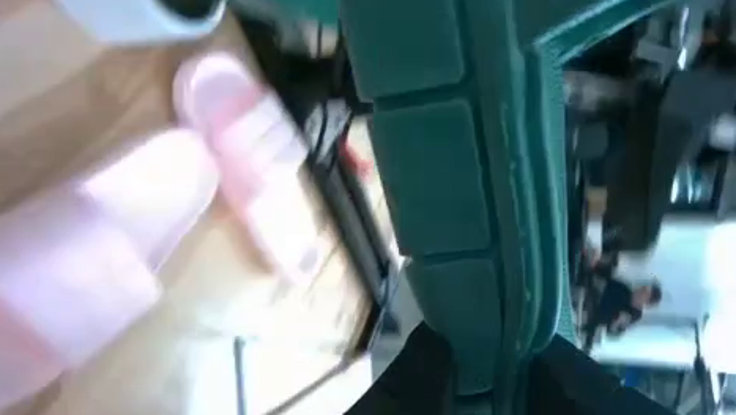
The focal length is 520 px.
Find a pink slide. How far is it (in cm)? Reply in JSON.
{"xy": [51, 283], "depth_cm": 29.5}
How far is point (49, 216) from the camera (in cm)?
29.9
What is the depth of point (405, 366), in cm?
8.1
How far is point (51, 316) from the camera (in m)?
0.30
